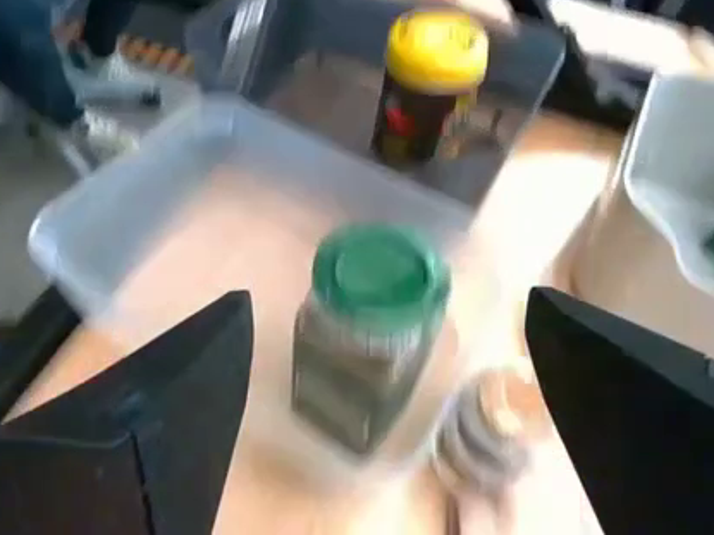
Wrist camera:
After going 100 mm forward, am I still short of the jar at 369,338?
no
